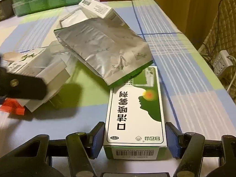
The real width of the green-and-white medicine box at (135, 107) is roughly 4.9 cm.
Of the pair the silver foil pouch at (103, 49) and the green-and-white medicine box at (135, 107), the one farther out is the silver foil pouch.
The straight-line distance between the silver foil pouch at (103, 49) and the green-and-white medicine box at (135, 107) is 9.0 cm.
